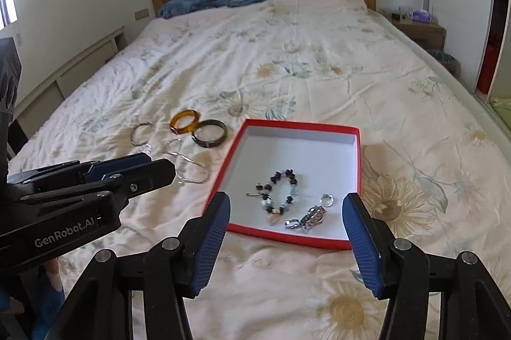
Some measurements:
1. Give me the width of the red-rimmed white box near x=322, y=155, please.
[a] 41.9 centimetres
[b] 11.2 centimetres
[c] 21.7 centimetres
[c] 21.7 centimetres
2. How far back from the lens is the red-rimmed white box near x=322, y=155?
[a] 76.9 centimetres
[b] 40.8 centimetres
[b] 40.8 centimetres
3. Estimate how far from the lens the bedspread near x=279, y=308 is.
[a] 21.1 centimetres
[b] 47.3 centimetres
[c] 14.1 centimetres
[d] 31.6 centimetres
[a] 21.1 centimetres
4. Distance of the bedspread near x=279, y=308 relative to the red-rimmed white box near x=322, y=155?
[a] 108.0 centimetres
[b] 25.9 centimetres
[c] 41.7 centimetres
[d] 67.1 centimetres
[b] 25.9 centimetres
